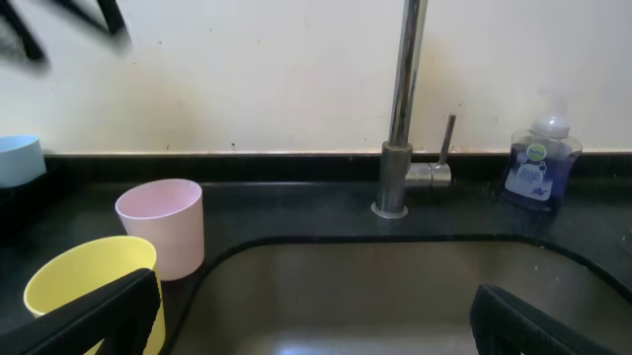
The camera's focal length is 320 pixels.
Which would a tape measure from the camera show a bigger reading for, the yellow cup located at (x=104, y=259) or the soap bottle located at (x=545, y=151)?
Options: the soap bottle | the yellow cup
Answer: the soap bottle
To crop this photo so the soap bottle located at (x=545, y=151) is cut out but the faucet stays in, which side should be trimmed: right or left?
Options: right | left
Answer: right
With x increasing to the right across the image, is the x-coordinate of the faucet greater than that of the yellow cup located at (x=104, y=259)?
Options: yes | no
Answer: yes
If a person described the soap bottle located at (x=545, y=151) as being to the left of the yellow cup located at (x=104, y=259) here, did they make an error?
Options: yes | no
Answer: yes
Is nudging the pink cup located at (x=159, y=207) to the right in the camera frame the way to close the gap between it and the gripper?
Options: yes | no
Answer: yes
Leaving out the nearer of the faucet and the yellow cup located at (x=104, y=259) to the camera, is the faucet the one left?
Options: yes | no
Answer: yes
